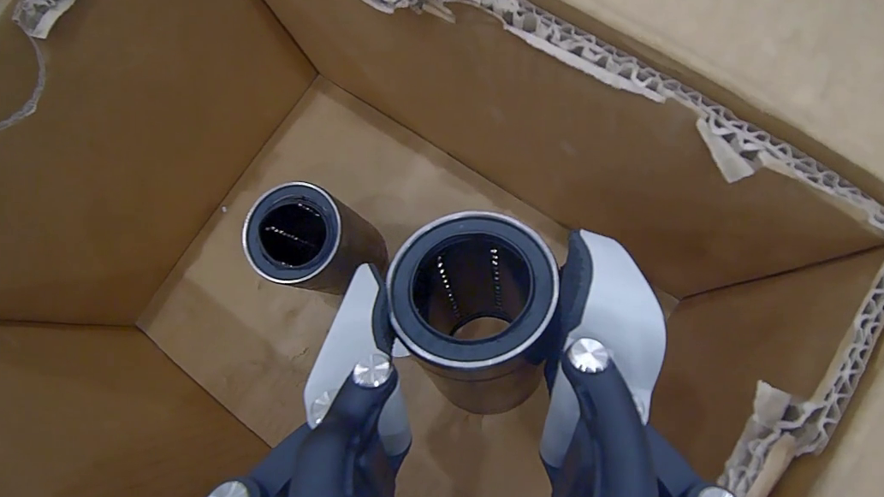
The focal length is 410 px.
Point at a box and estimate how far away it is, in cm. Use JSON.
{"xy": [556, 91], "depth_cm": 13.0}
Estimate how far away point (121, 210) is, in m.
0.214
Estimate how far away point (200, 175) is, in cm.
24.8
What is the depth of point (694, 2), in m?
0.100
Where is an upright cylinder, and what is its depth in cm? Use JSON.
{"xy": [476, 363], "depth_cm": 10.2}
